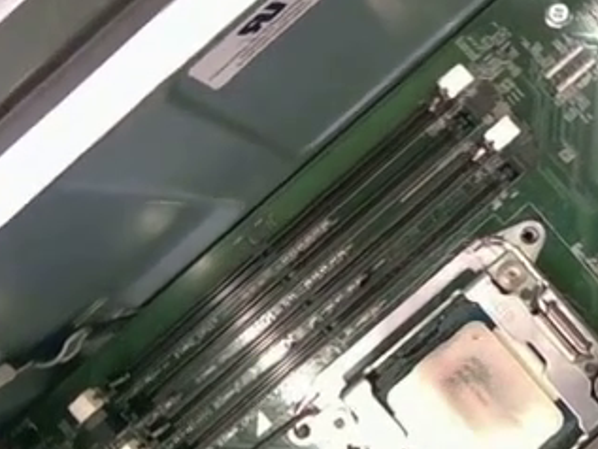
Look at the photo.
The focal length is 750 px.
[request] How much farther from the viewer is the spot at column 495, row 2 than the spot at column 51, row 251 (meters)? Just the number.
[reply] 0.072
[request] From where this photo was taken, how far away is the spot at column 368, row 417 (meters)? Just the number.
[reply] 0.227
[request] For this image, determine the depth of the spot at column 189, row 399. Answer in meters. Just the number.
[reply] 0.243
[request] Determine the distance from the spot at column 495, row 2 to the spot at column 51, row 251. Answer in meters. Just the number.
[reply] 0.151
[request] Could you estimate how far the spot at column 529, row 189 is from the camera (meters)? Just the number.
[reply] 0.226
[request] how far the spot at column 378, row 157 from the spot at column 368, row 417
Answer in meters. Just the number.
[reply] 0.080
